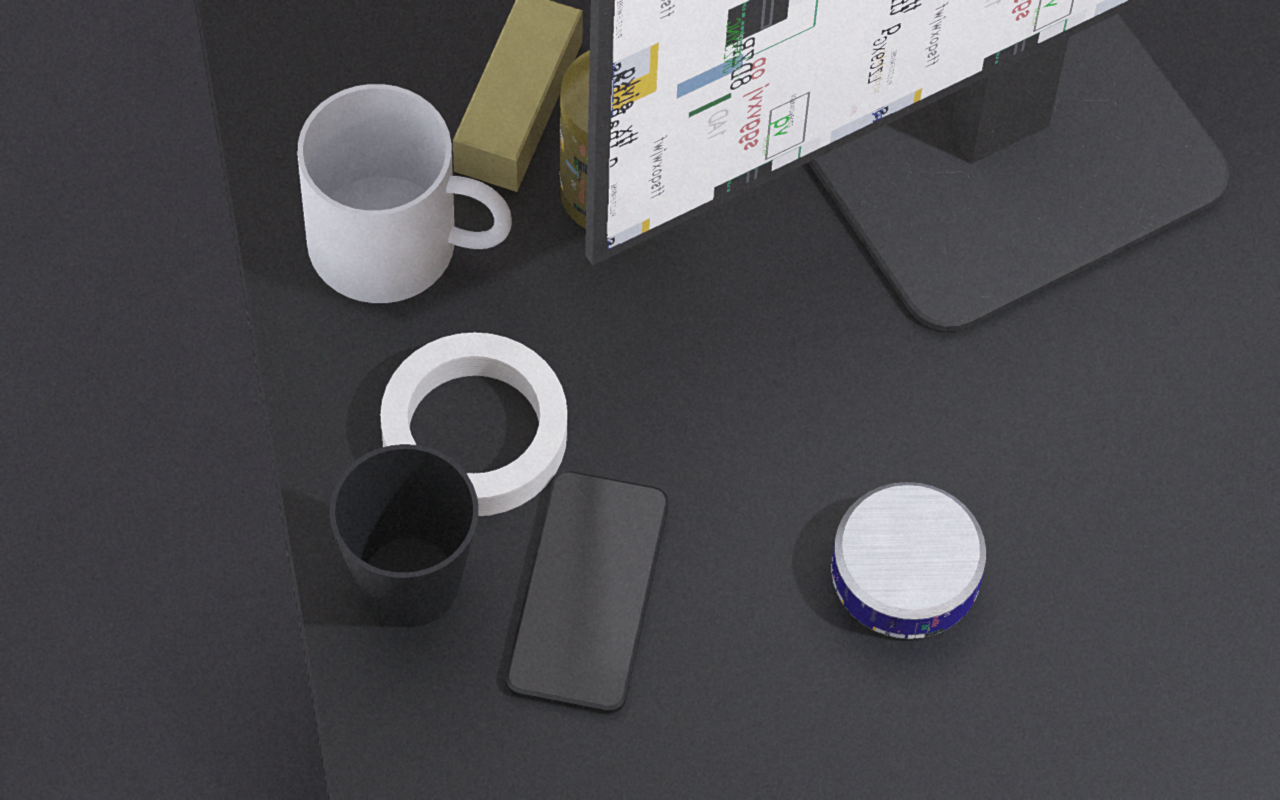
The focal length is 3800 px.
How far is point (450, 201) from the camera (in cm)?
219.7
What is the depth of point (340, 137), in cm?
221.8
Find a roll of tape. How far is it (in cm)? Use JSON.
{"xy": [502, 367], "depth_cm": 219.7}
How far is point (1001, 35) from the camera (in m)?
2.133
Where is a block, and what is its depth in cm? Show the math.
Position in the image: (517, 92)
Edge pixels: (482, 75), (553, 106)
Apparent size = √((553 - 482)² + (106 - 75)²) = 77 px
True size ≈ 4.6 cm
Depth = focal length × true size / apparent size = 3800 × 4.6 / 77 = 227.0 cm
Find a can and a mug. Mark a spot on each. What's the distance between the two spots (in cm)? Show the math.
Can: pixel (908, 560), depth ≈ 212.5 cm
Mug: pixel (384, 171), depth ≈ 226.5 cm
Gap in the image plane ≈ 37.7 cm
Depth gap = 226.5 - 212.5 = 14.0 cm
Straight-line distance = √(gap in the image plane² + depth gap²) = √(37.7² + 14.0²) = 40.2 cm
